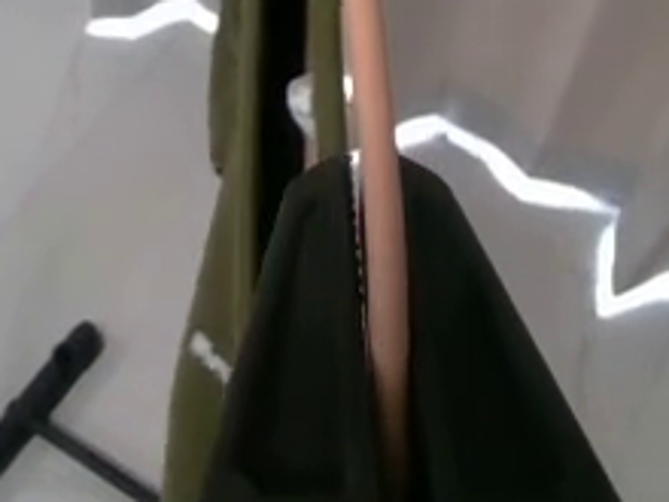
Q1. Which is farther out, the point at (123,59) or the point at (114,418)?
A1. point at (123,59)

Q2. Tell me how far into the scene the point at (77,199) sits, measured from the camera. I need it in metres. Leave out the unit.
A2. 1.27

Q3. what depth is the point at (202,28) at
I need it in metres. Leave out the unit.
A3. 1.41

